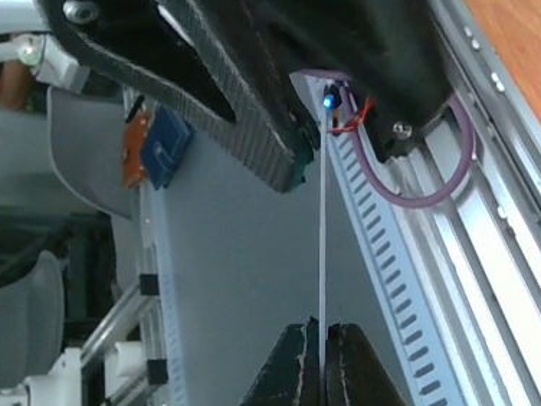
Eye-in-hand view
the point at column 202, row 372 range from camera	0.639 m
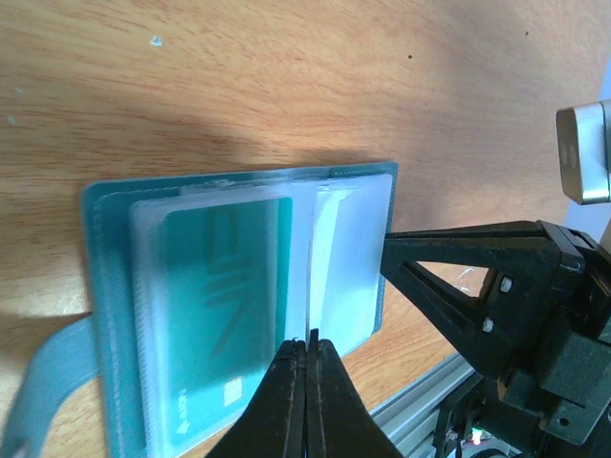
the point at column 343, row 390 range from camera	0.067 m
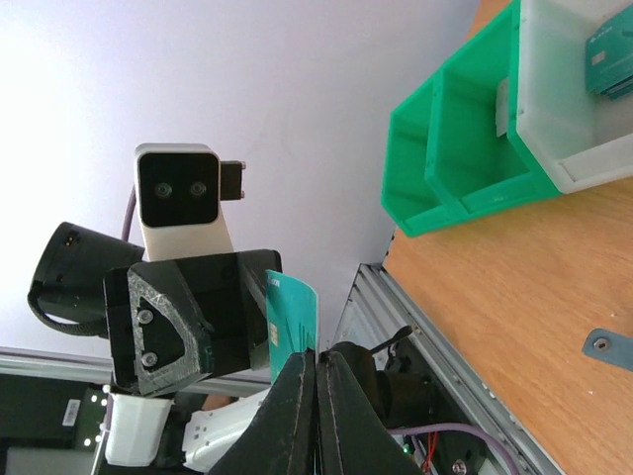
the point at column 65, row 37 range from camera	0.518 m
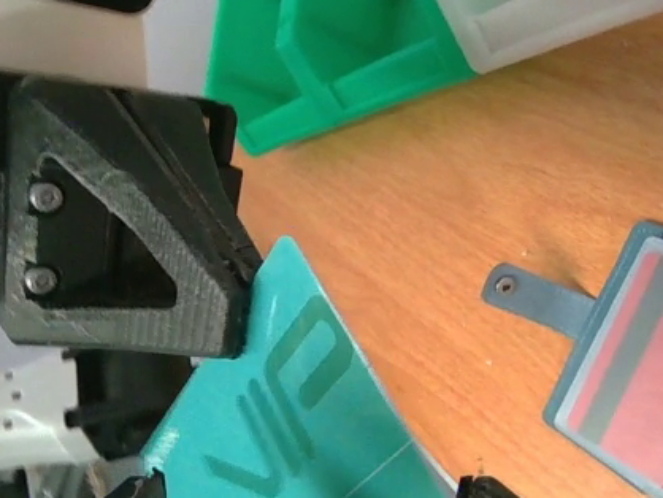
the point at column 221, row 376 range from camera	0.123 m
